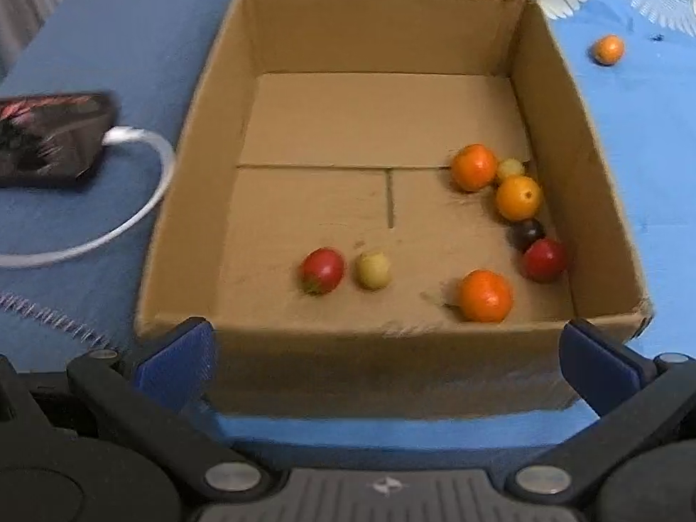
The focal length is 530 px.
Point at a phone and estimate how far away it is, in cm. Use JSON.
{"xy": [23, 139], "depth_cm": 28.8}
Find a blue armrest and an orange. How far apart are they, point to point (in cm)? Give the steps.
Blue armrest: pixel (134, 33), depth ≈ 40.0 cm
Orange: pixel (485, 292), depth ≈ 35.2 cm
Offset in the image plane ≈ 35.1 cm
Depth offset = 40.0 - 35.2 = 4.8 cm
Total distance = √(offset in the image plane² + depth offset²) = √(35.1² + 4.8²) = 35.4 cm
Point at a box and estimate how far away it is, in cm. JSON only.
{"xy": [335, 104], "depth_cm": 52.1}
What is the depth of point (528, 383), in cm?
31.3
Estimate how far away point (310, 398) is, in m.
0.323
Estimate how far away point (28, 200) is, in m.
0.272
